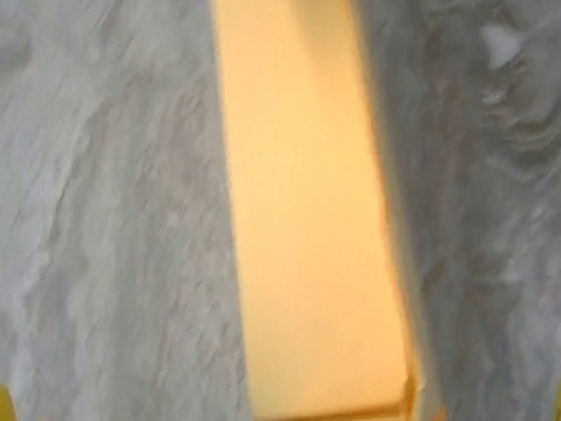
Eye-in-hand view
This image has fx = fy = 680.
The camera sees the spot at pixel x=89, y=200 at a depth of 26.2 centimeters.
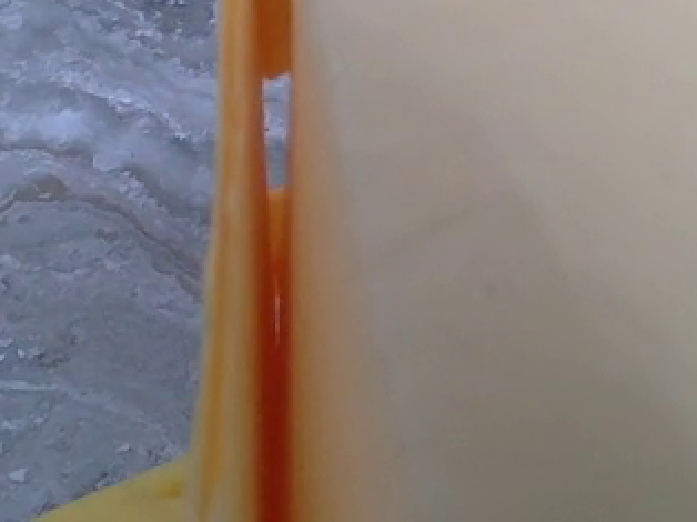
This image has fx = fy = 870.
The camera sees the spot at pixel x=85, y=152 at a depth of 18.2 centimeters.
